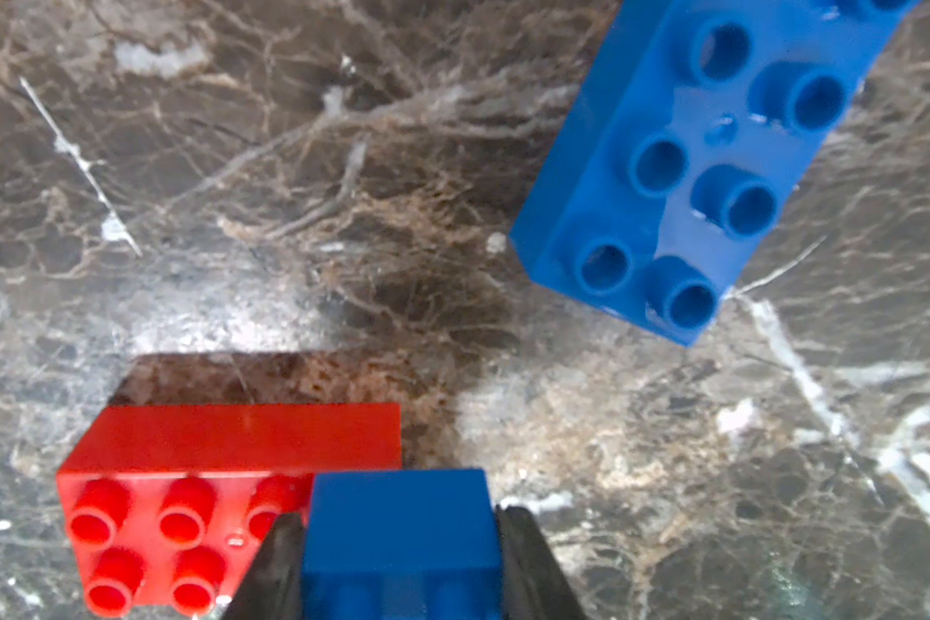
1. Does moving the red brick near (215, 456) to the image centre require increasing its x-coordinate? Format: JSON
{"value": "yes"}
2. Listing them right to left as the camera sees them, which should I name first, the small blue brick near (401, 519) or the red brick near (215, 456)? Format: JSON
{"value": "the small blue brick"}
